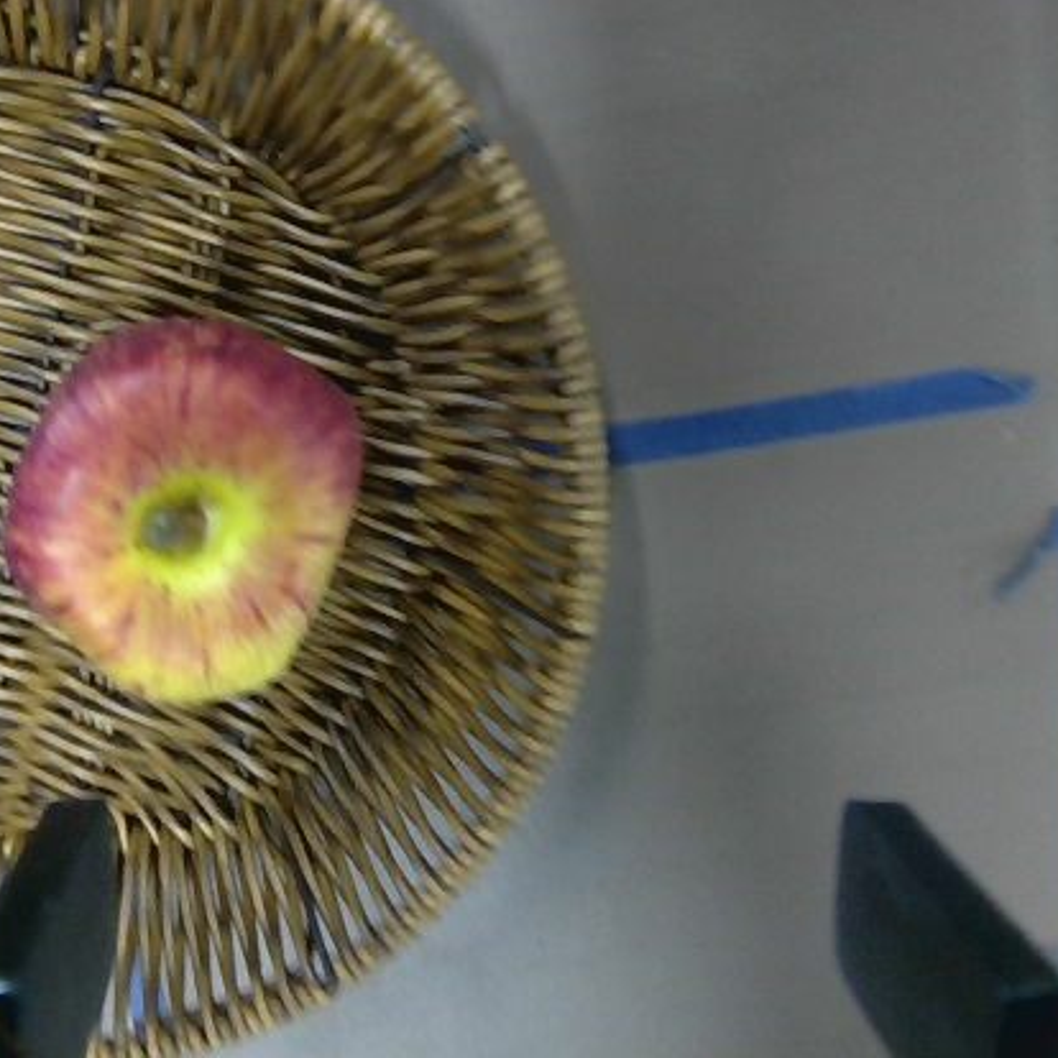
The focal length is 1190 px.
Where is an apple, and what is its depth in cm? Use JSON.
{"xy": [187, 471], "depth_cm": 21.9}
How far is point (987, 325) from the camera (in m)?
0.276
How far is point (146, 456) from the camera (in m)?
0.219
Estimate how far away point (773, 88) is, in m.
0.266
